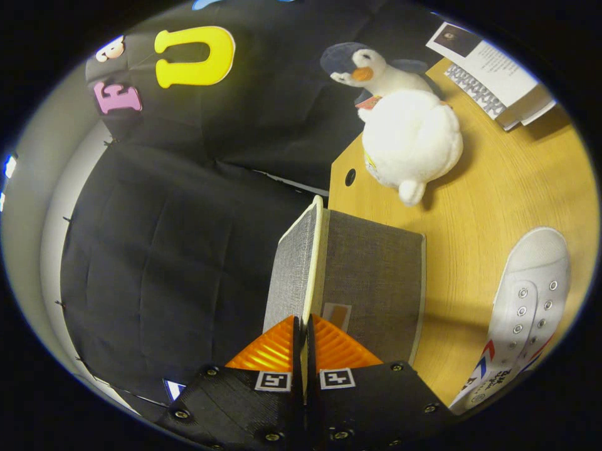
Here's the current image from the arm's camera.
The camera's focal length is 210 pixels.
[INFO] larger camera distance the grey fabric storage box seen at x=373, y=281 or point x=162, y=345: Point x=162, y=345.
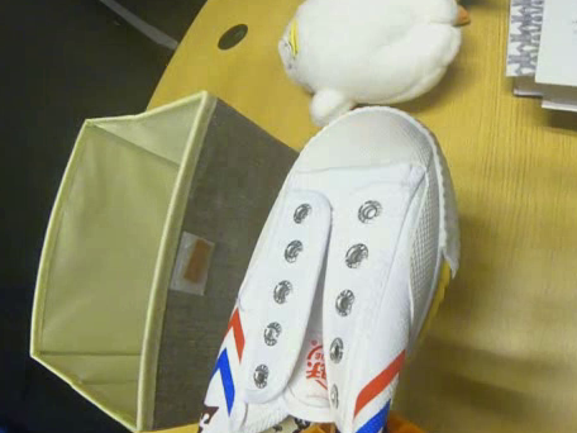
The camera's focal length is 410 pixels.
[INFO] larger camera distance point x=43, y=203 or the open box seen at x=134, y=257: Point x=43, y=203.
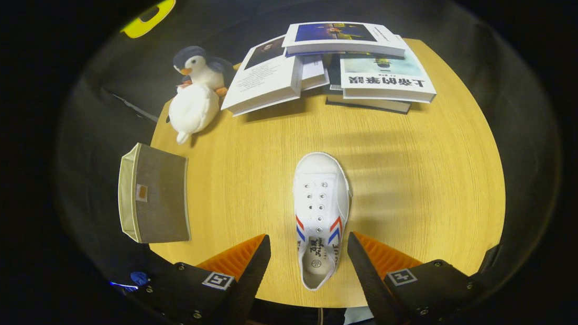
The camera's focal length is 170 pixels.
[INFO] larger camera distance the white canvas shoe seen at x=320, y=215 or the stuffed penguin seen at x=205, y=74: The stuffed penguin.
